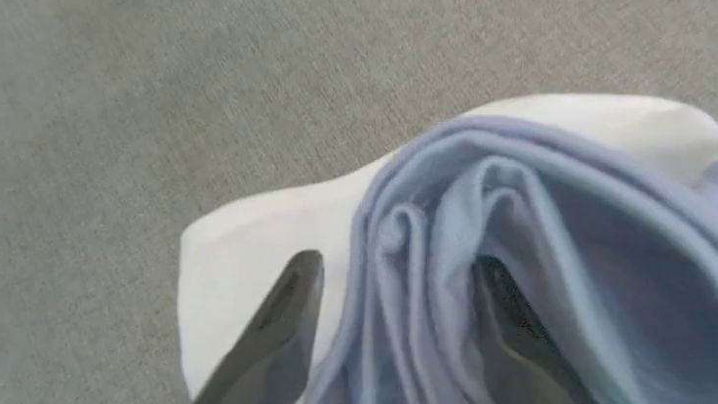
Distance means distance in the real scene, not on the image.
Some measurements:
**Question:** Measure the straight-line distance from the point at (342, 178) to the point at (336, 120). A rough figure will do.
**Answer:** Roughly 2 centimetres.

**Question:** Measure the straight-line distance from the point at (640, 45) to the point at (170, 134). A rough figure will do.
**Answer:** Roughly 18 centimetres.

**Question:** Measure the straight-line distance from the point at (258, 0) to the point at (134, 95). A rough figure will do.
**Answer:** Roughly 6 centimetres.

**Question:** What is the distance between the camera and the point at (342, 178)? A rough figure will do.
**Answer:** Roughly 16 centimetres.

